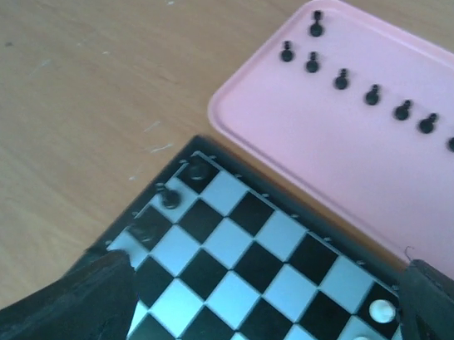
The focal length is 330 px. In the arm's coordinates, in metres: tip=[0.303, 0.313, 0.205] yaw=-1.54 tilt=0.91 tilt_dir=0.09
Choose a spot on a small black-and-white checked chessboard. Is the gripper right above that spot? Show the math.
Small black-and-white checked chessboard: pixel (246, 278)
Where the gripper would land: (285, 301)
Gap right in the picture ≈ -0.030 m
Gap up in the picture ≈ 0.017 m
Picture right, in the arm's axes = (cos(yaw), sin(yaw)) = (cos(-1.54), sin(-1.54)) = (0.031, -1.000)
Picture up, in the arm's axes = (-sin(yaw), cos(yaw)) = (1.000, 0.031)
Move = gap right · picture right + gap up · picture up = -0.030 · (0.031, -1.000) + 0.017 · (1.000, 0.031) = (0.016, 0.031) m
Target = tip + move = (0.303, 0.313) + (0.016, 0.031) = (0.319, 0.344) m
Length of the move = √(0.016² + 0.031²) = 0.035 m
Lined up (within 0.02 m)? 0.035 ≥ 0.02, so no
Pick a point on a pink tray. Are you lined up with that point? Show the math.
Pink tray: pixel (391, 178)
Where the gripper would land: (285, 301)
Gap right in the picture ≈ 0.099 m
Gap up in the picture ≈ 0.107 m
Picture right, in the arm's axes = (cos(yaw), sin(yaw)) = (cos(-1.54), sin(-1.54)) = (0.031, -1.000)
Picture up, in the arm's axes = (-sin(yaw), cos(yaw)) = (1.000, 0.031)
Move = gap right · picture right + gap up · picture up = 0.099 · (0.031, -1.000) + 0.107 · (1.000, 0.031) = (0.110, -0.096) m
Target = tip + move = (0.303, 0.313) + (0.110, -0.096) = (0.413, 0.217) m
Length of the move = √(0.110² + (-0.096)²) = 0.146 m
Lined up (within 0.02 m)? 0.146 ≥ 0.02, so no
